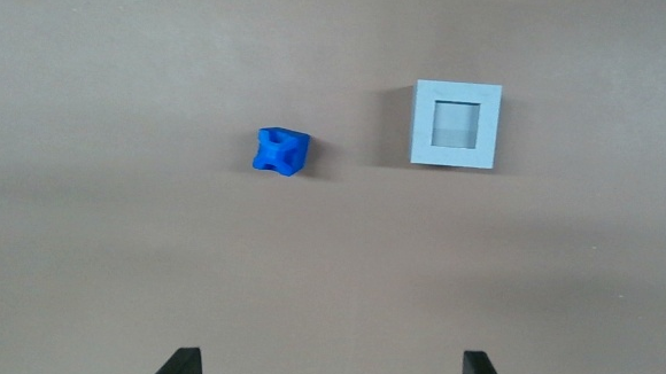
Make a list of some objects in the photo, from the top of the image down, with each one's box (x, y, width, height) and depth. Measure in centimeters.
light blue square block: [410, 80, 92, 89]; 49.4 cm
small blue plastic block: [253, 127, 57, 50]; 47.3 cm

